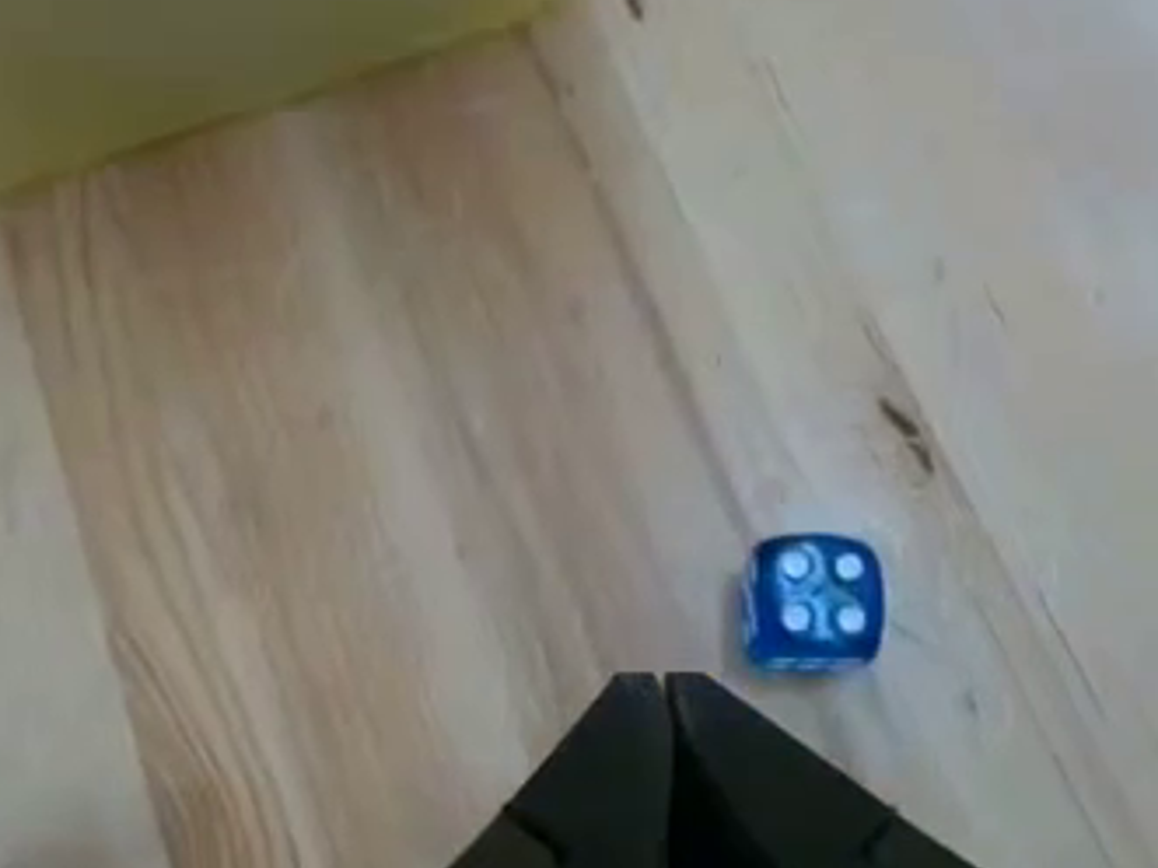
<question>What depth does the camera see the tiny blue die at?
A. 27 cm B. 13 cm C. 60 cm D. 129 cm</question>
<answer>B</answer>
